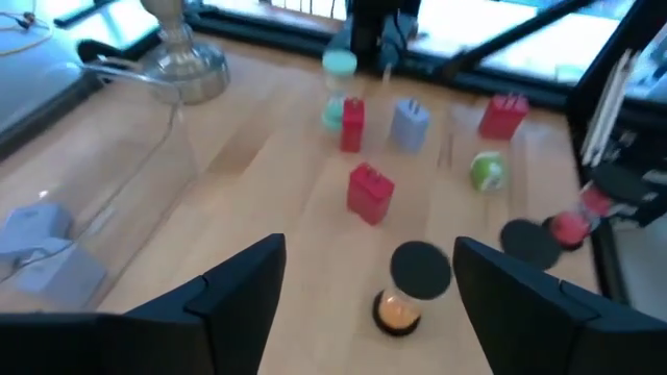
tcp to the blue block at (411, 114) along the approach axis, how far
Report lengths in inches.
14 inches.
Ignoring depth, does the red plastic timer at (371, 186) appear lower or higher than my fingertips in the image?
Higher.
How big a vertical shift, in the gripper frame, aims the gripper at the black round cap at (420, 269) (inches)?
3 inches down.
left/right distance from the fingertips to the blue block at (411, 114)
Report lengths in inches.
3 inches to the right.
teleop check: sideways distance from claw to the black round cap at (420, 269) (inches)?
2 inches to the right.
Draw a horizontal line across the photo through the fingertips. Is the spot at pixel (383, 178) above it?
Yes.
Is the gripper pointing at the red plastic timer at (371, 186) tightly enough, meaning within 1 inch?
No.
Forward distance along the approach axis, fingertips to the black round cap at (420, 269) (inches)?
5 inches.
